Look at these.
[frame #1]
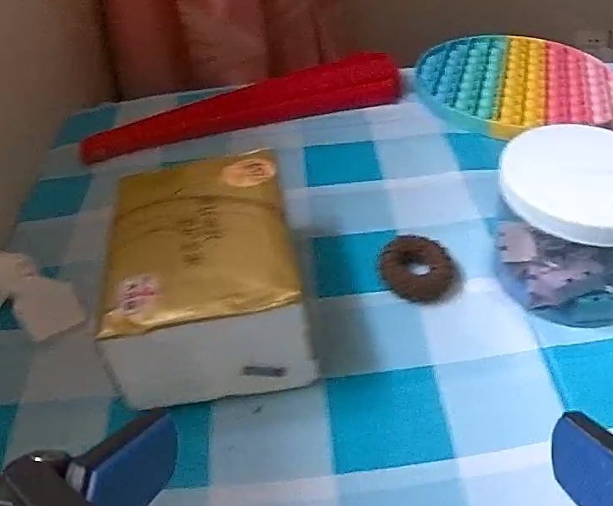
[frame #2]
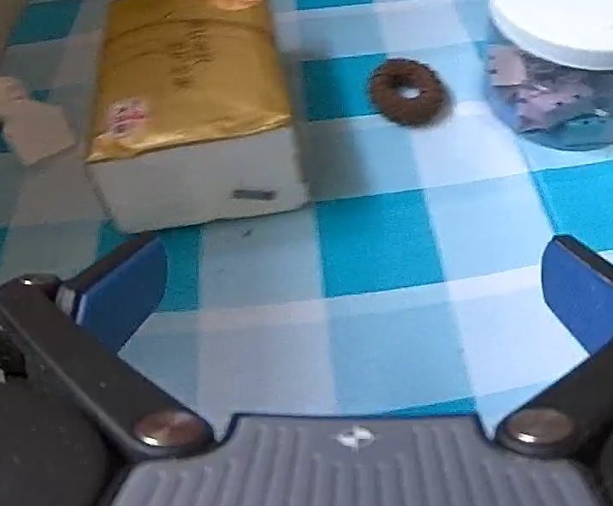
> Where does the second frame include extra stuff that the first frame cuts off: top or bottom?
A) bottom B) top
A) bottom
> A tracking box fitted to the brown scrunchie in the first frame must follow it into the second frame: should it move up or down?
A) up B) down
A) up
